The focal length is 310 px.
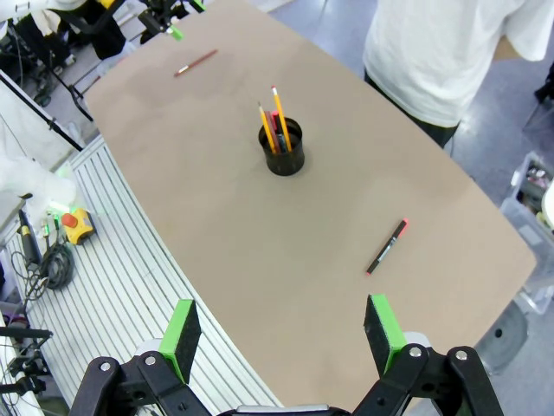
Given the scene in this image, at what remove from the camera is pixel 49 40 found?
1.955 meters

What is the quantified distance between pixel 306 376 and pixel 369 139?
1.649 ft

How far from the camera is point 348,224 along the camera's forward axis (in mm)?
608

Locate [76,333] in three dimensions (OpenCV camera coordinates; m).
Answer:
(-0.586, 0.340, 0.737)

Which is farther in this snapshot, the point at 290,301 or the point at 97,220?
the point at 97,220

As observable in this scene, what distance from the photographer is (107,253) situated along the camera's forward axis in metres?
0.803

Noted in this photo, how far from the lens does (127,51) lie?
5.794 feet

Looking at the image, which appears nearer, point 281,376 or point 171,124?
point 281,376

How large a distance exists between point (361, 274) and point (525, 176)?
1.398 metres

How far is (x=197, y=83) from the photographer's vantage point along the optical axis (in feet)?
2.511

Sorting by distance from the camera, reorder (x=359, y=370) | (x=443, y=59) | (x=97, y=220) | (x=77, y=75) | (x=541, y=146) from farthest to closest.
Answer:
(x=77, y=75), (x=541, y=146), (x=97, y=220), (x=443, y=59), (x=359, y=370)

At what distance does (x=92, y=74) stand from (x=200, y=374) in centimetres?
255.0

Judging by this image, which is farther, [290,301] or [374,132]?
[374,132]

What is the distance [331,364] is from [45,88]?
3.140 metres

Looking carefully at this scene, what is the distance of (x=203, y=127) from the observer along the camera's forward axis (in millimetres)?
719

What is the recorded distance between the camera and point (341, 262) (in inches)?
23.14

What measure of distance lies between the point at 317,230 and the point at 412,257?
19.7cm

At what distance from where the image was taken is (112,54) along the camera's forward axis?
5.508 feet

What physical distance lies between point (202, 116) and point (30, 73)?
3.133m

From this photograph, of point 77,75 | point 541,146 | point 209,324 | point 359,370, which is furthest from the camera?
point 77,75

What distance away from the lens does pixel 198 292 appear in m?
0.601

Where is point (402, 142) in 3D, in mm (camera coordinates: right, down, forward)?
(276, -163, 646)

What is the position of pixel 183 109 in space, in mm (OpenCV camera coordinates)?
(-239, -271, 744)
